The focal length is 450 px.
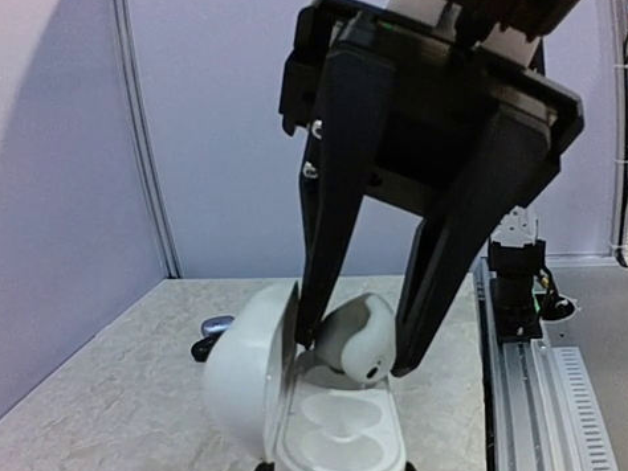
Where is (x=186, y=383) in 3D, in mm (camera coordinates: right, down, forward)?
(-192, 218, 630)

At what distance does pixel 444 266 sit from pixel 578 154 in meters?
0.812

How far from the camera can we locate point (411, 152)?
0.156 metres

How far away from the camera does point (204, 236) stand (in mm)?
1055

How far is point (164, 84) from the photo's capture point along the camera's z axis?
3.115ft

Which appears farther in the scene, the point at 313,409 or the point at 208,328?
the point at 208,328

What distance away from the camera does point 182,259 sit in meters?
1.102

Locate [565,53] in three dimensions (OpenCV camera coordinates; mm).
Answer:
(459, -342, 700)

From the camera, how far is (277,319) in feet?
0.296

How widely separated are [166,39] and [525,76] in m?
0.961

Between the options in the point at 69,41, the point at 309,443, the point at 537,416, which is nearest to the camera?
the point at 309,443

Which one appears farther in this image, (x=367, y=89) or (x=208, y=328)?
(x=208, y=328)

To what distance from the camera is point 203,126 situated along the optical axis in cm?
95.7

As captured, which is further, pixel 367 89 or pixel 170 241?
pixel 170 241

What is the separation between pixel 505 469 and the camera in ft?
1.273

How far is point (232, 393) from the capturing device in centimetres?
7.4

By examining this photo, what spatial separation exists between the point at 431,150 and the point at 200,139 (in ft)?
2.918

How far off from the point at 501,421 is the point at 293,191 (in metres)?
0.636

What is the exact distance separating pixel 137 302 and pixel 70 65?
1.722ft

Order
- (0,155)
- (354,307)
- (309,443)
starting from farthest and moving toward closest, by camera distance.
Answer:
(0,155) → (354,307) → (309,443)

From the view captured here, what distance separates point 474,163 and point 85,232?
0.876 m

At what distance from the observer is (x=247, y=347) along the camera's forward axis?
0.257 feet

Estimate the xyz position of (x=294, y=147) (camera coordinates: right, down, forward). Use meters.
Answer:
(-0.040, -0.180, 0.913)
